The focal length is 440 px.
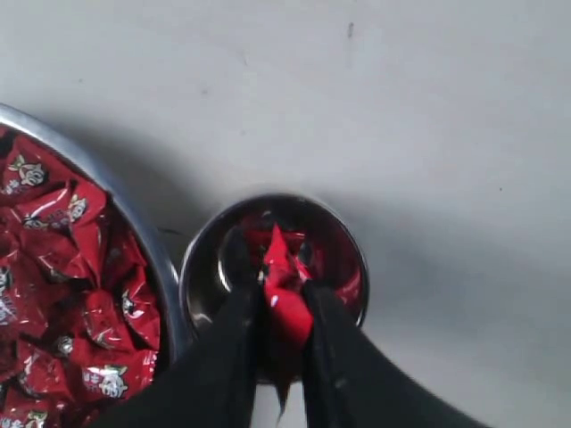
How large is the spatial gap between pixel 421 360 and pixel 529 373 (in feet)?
0.201

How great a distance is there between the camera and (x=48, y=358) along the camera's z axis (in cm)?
20.4

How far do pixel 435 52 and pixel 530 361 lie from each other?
0.176 metres

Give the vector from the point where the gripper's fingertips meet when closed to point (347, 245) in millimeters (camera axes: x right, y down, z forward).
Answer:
(24, -13, 42)

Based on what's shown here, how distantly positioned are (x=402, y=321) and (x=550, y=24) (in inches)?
7.12

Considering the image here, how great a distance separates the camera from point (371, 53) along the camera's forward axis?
23.4 centimetres

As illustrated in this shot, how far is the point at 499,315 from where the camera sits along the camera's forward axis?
9.50 inches

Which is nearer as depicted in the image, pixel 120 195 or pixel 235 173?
pixel 120 195

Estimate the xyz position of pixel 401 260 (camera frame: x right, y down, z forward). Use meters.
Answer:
(0.063, 0.035, 0.237)

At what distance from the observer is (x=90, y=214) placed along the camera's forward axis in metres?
0.191

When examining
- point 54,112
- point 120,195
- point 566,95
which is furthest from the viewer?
point 566,95

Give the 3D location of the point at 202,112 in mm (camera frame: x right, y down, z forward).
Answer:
(-42, -43, 228)

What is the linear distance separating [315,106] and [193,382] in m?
0.182

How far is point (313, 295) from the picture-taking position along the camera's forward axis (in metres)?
0.105

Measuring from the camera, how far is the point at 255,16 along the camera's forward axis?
22.9 centimetres

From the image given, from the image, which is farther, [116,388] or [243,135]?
[243,135]

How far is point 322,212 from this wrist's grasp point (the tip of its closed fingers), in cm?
5.0

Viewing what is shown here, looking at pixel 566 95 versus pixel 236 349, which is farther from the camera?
pixel 566 95

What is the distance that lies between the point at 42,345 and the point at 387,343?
17.2cm

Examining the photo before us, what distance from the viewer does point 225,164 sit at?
0.751 ft

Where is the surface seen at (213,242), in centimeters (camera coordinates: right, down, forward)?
(-2.7, 1.8, 16.7)

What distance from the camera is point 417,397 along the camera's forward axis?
0.067 meters

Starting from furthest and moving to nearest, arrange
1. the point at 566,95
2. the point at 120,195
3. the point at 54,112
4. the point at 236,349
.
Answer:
the point at 566,95 → the point at 54,112 → the point at 120,195 → the point at 236,349

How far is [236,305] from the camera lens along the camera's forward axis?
0.099m

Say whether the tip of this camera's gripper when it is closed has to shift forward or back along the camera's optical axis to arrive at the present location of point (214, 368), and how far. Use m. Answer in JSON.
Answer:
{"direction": "back", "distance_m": 0.045}

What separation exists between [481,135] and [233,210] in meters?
0.155

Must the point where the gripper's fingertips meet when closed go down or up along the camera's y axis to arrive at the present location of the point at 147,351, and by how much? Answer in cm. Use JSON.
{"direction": "down", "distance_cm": 3.8}
